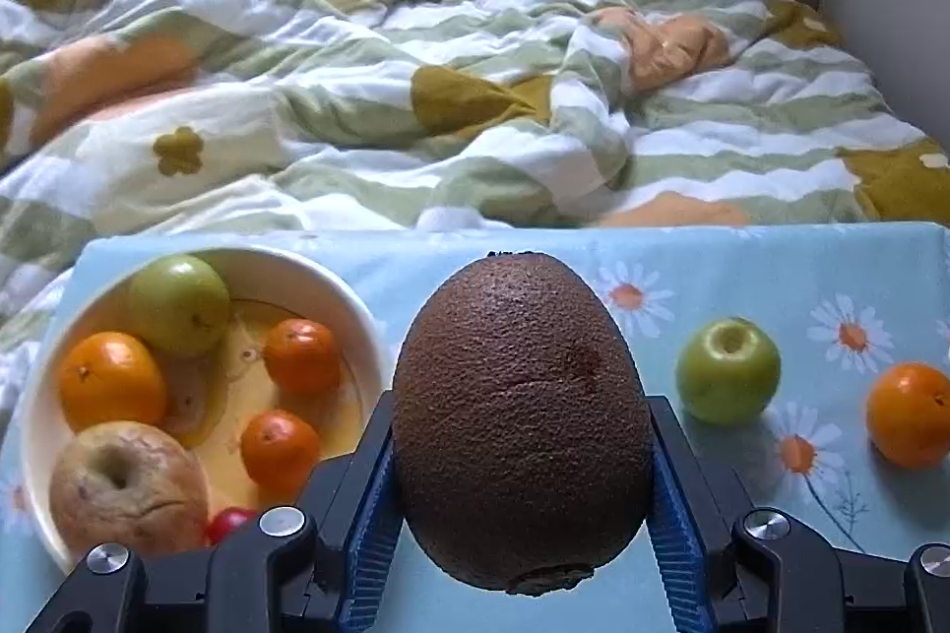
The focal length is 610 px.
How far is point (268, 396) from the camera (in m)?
0.277
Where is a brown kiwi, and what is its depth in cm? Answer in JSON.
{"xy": [522, 417], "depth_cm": 9.3}
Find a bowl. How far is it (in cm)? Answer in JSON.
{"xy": [265, 280], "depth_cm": 30.6}
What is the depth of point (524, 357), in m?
0.099
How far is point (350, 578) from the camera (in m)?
0.071
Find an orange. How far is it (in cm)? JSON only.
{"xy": [916, 409], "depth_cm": 25.5}
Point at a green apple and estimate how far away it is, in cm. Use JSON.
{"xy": [729, 364], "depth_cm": 26.6}
